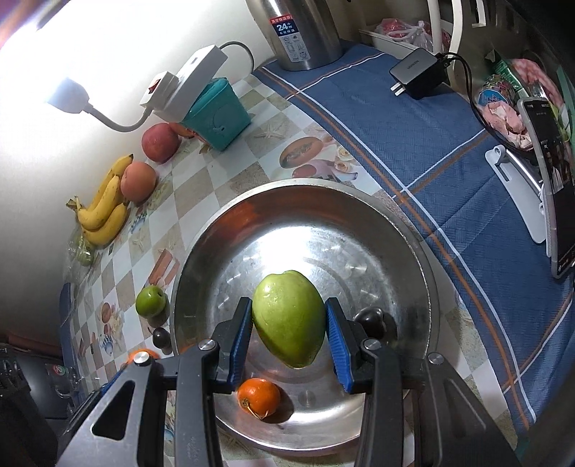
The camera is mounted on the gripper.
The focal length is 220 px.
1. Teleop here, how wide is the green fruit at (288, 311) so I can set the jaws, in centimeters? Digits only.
3.6
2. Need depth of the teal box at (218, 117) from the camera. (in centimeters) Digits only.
24.1
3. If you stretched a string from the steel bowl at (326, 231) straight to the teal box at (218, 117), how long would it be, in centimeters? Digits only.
20.3
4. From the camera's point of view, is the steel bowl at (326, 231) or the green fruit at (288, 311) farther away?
steel bowl
